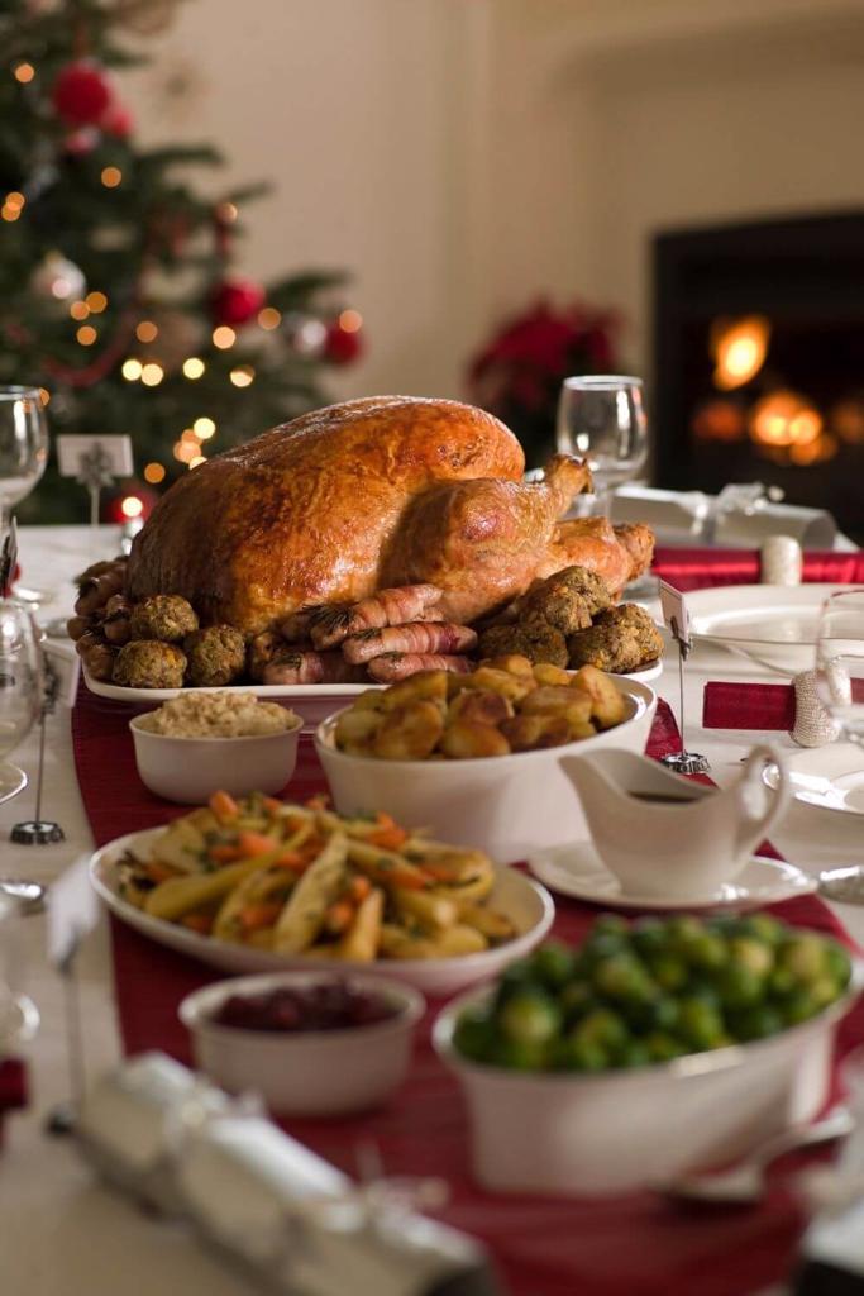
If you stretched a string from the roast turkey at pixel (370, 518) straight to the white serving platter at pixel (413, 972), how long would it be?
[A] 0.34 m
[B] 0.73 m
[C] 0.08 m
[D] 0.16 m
B
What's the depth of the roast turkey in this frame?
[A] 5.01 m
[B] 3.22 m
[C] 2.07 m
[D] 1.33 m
C
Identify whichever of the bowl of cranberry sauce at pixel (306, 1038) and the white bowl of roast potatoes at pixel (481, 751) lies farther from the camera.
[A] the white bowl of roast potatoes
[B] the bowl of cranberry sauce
A
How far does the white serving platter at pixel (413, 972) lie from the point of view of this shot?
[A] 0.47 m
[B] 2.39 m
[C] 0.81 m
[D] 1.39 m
D
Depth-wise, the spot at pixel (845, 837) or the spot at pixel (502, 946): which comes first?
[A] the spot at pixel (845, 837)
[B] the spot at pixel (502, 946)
B
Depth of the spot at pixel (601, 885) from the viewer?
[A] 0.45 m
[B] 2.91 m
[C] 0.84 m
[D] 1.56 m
D
